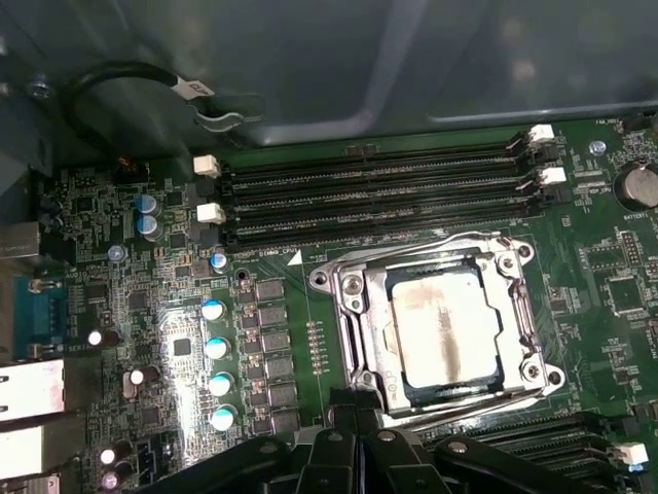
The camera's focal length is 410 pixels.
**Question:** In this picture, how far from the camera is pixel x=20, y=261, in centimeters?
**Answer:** 14.7 cm

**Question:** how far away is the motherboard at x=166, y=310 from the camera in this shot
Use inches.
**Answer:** 6.6 in

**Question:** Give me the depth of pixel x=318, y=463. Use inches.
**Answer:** 3.8 in

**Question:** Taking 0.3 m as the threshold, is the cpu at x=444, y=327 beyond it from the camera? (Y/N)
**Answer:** N

